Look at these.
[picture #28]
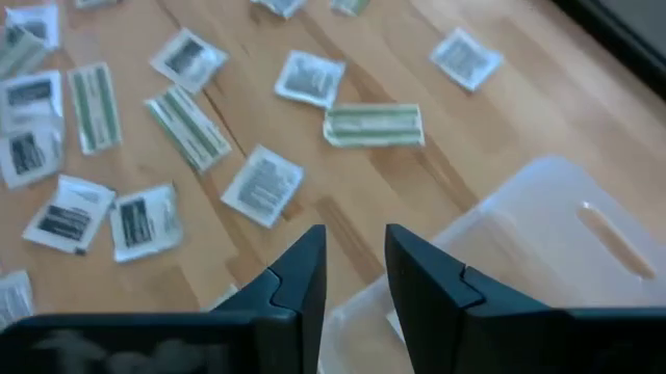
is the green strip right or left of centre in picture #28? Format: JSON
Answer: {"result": "left"}
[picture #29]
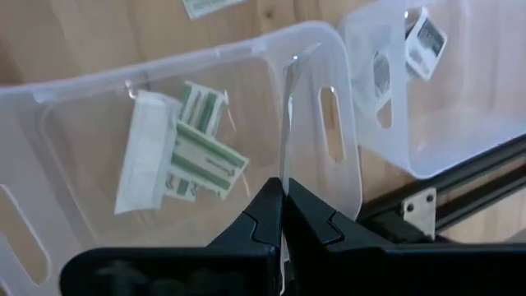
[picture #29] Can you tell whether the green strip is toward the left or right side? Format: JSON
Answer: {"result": "left"}
